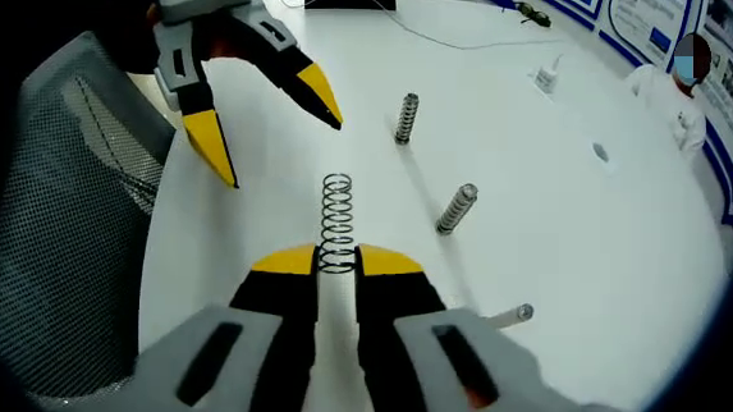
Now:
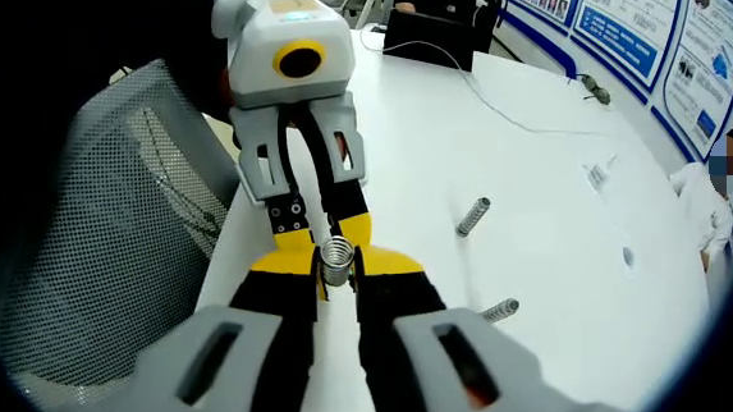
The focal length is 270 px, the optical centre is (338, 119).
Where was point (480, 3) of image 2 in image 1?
out of view
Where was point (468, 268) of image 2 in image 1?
[417, 173]
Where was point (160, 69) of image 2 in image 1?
[89, 39]
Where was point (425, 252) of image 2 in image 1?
[365, 164]
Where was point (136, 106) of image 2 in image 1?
[70, 75]
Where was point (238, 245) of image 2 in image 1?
[177, 193]
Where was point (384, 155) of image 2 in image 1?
hidden
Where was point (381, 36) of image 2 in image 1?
out of view
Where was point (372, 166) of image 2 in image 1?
hidden
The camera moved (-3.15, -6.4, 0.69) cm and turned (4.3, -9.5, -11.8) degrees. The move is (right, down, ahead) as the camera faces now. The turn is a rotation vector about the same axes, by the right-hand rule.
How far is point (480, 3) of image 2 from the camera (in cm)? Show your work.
Same point in image 1: out of view, so can't triangulate
Depth by eye ≈ 179.2 cm
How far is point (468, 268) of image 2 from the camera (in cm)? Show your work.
Same point in image 1: (417, 173)
Lens distortion: too large to triangulate
Depth by eye ≈ 22.5 cm
